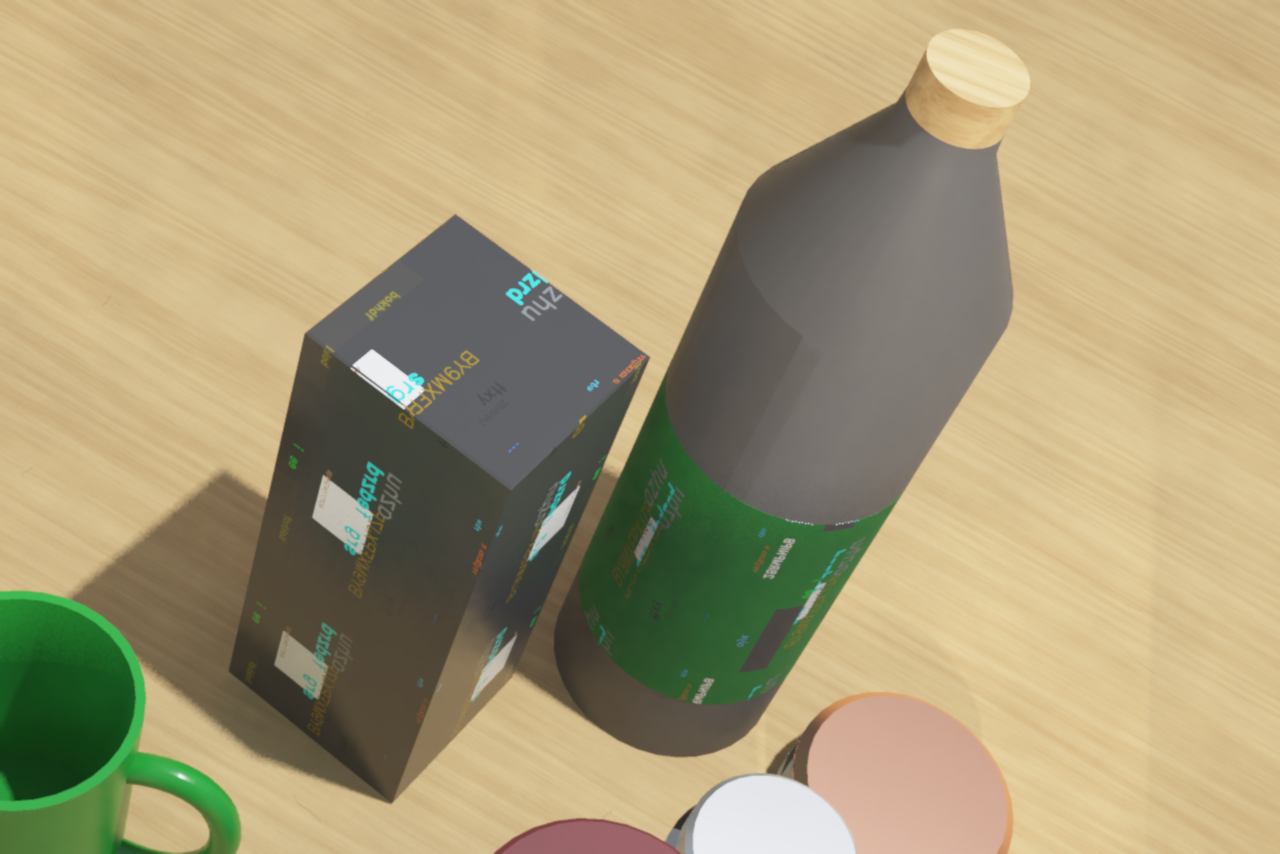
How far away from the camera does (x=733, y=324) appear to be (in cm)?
61.5

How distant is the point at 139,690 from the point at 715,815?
0.177 metres

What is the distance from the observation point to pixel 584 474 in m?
0.652

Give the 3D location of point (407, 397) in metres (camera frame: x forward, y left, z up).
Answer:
(0.591, 0.066, 0.008)

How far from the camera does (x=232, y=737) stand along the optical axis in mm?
727

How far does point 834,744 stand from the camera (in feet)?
2.463

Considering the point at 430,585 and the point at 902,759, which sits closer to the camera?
the point at 430,585

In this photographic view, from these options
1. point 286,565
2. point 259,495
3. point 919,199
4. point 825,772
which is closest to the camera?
point 919,199

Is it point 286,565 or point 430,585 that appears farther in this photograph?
point 286,565

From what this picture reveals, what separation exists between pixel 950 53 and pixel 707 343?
122mm

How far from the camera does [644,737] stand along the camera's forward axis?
76.1cm

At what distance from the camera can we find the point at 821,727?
2.472ft

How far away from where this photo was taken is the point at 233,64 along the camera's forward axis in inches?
36.49

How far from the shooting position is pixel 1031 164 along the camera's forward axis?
3.394ft

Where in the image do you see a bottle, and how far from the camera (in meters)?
(797, 408), 0.613 meters

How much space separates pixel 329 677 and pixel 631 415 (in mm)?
213

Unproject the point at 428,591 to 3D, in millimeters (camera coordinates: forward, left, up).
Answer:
(636, 65, -51)

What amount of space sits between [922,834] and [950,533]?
0.172 metres
